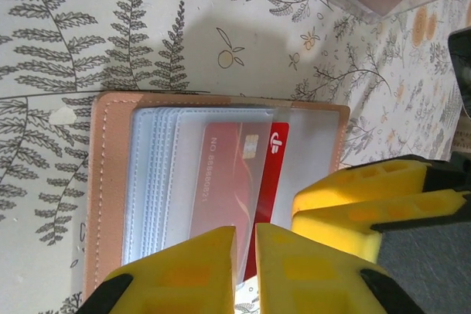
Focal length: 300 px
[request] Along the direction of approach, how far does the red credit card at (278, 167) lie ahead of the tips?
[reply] 2.5 in
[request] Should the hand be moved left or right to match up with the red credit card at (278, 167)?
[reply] Right
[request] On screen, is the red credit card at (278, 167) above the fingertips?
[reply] Yes
